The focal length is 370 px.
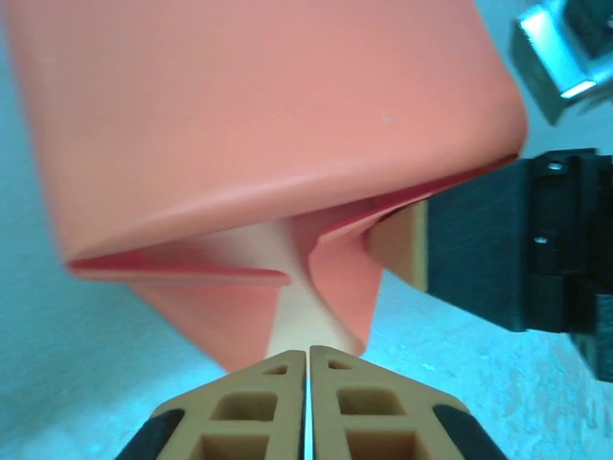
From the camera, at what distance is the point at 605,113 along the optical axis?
30.4cm

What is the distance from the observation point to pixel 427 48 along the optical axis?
0.415 feet

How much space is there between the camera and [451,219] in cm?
13.7

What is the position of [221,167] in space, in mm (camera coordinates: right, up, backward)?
(-20, 15, -93)

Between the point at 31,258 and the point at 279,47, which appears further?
the point at 31,258

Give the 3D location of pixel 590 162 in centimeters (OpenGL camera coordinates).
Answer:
(9.5, 2.1, -12.2)

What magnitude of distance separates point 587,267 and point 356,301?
9.3 centimetres

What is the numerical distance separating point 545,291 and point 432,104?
0.074m

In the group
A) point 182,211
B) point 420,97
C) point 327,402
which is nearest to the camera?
point 327,402

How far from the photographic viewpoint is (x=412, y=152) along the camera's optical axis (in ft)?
0.390

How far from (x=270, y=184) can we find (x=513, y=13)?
0.284 meters

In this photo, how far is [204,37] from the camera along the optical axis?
0.098 meters

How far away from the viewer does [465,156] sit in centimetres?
13.4

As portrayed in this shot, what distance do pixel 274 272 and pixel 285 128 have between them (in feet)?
0.257

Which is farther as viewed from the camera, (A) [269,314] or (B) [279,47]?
(A) [269,314]

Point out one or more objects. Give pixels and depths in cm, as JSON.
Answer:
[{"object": "thin bright orange paper", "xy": [287, 115], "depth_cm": 10.1}]

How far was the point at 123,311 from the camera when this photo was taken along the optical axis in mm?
139

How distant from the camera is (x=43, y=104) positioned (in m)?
0.083
